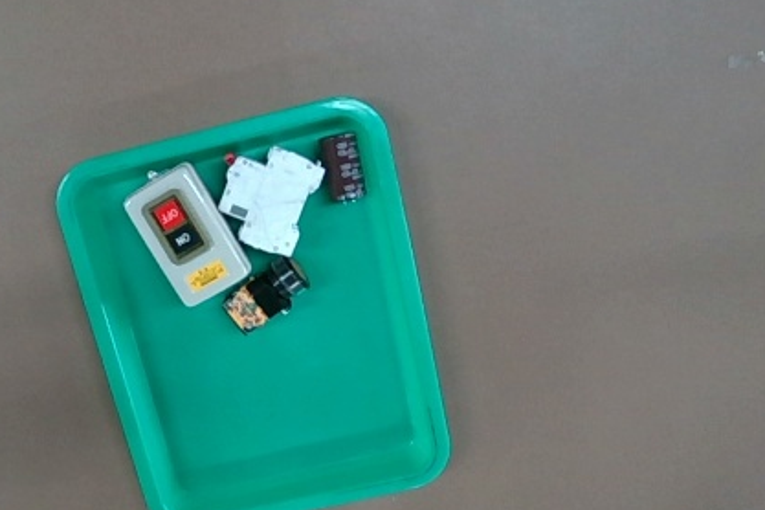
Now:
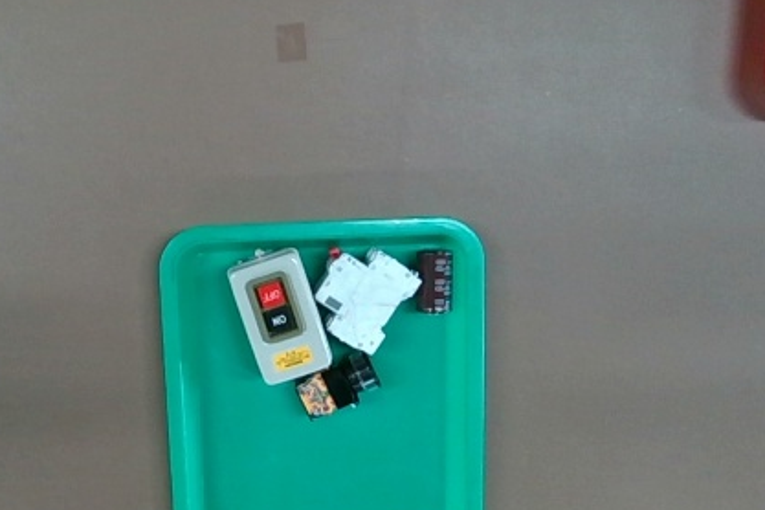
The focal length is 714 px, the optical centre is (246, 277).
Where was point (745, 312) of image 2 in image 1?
[686, 134]
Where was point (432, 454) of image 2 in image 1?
[381, 345]
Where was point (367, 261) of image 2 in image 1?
[265, 160]
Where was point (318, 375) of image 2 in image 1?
[241, 288]
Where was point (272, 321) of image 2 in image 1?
[176, 242]
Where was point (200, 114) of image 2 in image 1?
[65, 43]
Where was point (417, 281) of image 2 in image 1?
[320, 171]
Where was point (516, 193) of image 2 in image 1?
[413, 56]
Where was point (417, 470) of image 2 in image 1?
[369, 365]
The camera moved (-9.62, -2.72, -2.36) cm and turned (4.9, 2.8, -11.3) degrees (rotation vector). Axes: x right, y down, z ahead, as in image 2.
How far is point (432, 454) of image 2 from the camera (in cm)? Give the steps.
Match in image 1: (381, 345)
Lens distortion: small
With the camera's turn undone = (381, 345) rotated by (-4.9, -2.8, 11.3) degrees = (325, 428)
Disparity in x = 325 − 432 = -107 px
Pixels from centre = 325 − 246 = 79 px
Depth = (focal length × move right − pixels from centre × move ahead) ÷ disparity = (714 × (-9.62) − 79 × (-2.36)) ÷ (-107) = (-6868.68 − (-186.44)) ÷ (-107) = -6682.24 ÷ (-107) = 62.5 cm
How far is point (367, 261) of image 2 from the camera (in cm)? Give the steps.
Match in image 1: (265, 160)
Lens distortion: small
With the camera's turn undone = (265, 160) rotated by (-4.9, -2.8, 11.3) degrees = (247, 224)
Disparity in x = 247 − 367 = -120 px
Pixels from centre = 247 − 246 = 1 px
Depth = (focal length × move right − pixels from centre × move ahead) ÷ disparity = (714 × (-9.62) − 1 × (-2.36)) ÷ (-120) = (-6868.68 − (-2.36)) ÷ (-120) = -6866.32 ÷ (-120) = 57.2 cm
